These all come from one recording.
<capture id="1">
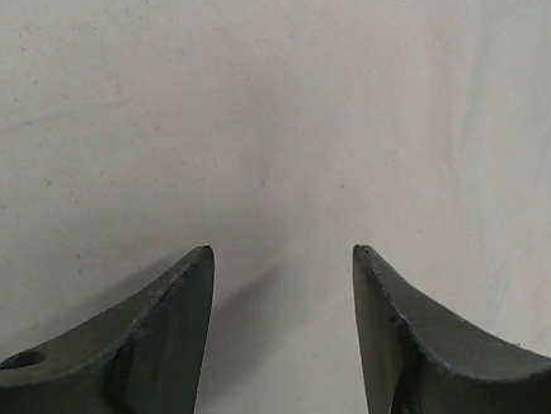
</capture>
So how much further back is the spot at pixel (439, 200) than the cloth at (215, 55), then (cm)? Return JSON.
{"answer_cm": 5.3}
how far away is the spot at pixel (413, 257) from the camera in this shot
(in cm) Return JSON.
{"answer_cm": 21.3}
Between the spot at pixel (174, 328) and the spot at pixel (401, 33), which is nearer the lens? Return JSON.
{"answer": "spot at pixel (174, 328)"}
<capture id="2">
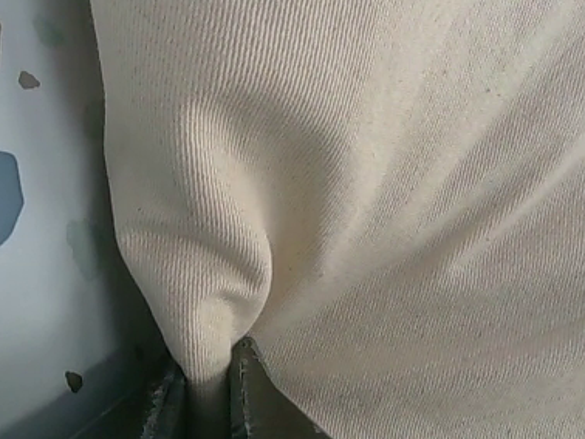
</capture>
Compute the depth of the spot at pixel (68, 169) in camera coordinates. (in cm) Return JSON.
{"answer_cm": 11.3}
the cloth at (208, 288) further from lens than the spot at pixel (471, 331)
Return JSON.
{"answer": false}
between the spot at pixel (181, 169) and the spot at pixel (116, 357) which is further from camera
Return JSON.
{"answer": "spot at pixel (116, 357)"}
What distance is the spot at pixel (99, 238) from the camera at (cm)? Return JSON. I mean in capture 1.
{"answer_cm": 15.2}
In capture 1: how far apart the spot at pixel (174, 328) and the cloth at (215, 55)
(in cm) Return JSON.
{"answer_cm": 10.0}
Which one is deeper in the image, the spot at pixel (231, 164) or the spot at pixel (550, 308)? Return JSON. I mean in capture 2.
{"answer": "spot at pixel (550, 308)"}
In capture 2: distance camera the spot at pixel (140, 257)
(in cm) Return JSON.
{"answer_cm": 11.2}
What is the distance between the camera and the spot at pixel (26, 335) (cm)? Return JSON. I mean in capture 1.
{"answer_cm": 14.3}
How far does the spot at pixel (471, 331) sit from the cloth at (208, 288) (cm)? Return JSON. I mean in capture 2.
{"answer_cm": 7.6}
